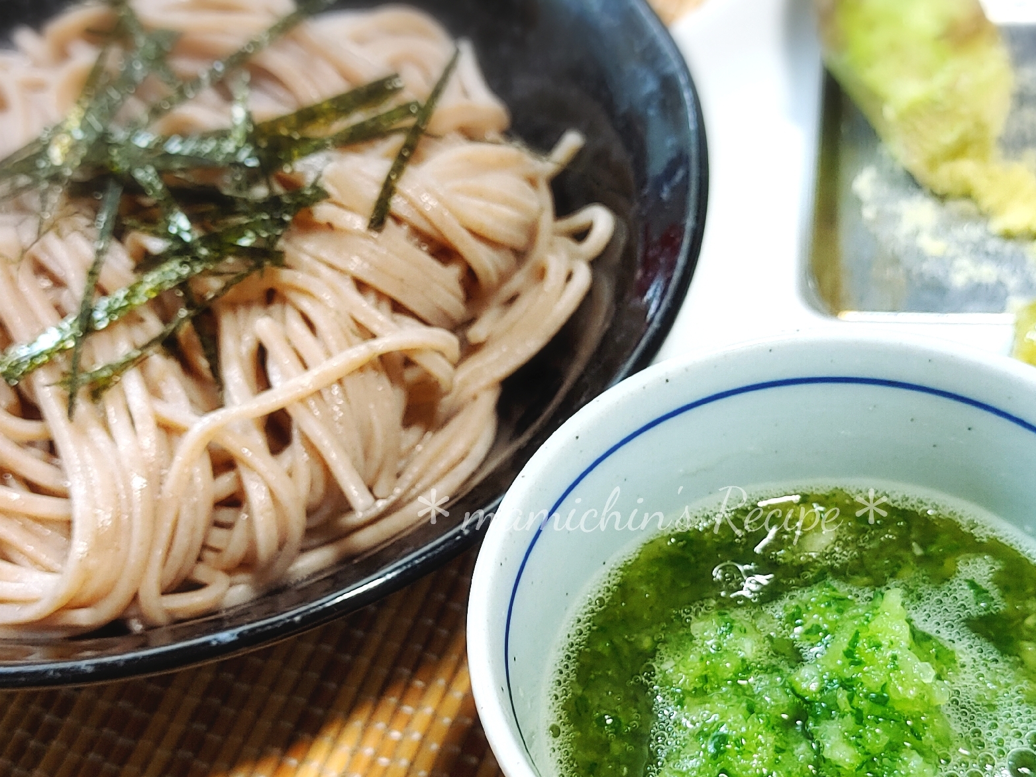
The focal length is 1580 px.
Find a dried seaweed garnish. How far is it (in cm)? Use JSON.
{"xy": [166, 277], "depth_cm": 23.1}
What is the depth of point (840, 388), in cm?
18.2
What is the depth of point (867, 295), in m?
0.269
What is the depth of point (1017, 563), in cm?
18.5
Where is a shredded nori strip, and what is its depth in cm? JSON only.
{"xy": [409, 147], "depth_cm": 24.9}
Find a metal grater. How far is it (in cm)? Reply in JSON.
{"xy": [953, 238], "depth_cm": 27.7}
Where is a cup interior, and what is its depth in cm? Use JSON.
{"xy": [885, 448], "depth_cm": 18.7}
